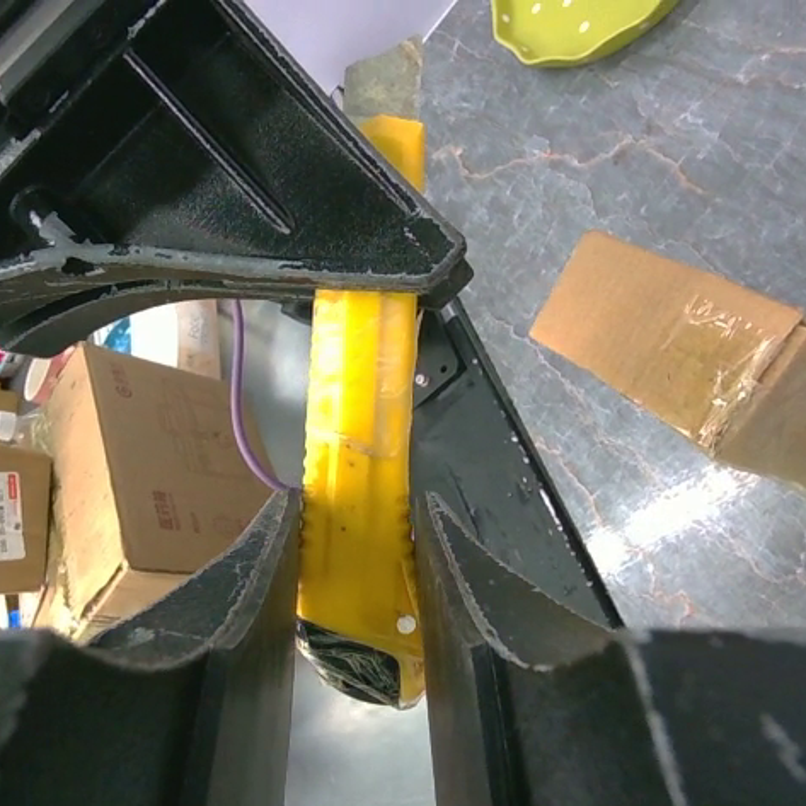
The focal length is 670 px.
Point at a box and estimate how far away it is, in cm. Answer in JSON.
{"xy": [697, 368], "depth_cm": 22.3}
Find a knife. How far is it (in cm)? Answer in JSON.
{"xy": [365, 460], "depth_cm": 14.0}
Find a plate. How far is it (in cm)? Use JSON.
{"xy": [578, 26], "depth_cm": 51.1}
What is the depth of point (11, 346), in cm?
17.3
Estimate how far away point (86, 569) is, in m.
0.513
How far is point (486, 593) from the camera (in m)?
0.092
